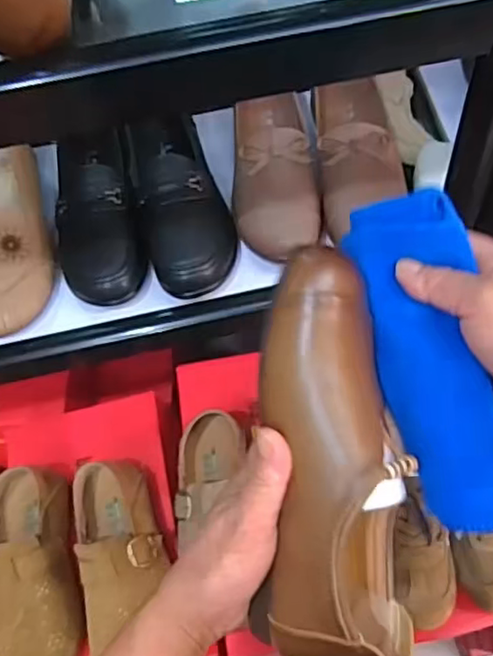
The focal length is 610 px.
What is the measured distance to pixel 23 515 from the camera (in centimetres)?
67.7

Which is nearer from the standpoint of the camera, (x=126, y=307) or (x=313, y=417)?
(x=313, y=417)

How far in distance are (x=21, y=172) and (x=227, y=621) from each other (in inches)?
19.26

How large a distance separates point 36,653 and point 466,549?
1.417 ft

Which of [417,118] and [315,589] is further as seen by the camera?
[417,118]

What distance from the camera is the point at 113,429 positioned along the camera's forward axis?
2.446ft

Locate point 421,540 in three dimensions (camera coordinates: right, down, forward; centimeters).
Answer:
(17.4, 21.1, 58.1)

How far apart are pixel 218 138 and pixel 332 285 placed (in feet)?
1.400

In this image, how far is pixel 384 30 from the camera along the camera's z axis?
53.0cm

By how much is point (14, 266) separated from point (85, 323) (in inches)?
3.25

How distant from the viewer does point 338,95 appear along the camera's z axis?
2.154 ft

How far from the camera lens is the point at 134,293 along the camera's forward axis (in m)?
0.606

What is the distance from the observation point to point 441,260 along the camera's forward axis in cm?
33.6

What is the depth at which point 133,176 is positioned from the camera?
618 millimetres

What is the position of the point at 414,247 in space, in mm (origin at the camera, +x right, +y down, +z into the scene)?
(94, -44, 339)

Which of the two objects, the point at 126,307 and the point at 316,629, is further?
the point at 126,307

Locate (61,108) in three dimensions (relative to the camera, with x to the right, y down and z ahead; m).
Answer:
(-0.173, -0.206, 0.621)

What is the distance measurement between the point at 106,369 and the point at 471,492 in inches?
29.51

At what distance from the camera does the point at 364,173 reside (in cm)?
58.7

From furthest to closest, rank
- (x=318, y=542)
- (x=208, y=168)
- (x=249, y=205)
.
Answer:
(x=208, y=168), (x=249, y=205), (x=318, y=542)

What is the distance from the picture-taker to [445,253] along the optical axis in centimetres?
33.5

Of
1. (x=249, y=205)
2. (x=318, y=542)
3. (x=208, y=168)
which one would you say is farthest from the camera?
(x=208, y=168)

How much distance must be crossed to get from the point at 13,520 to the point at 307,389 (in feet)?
1.586
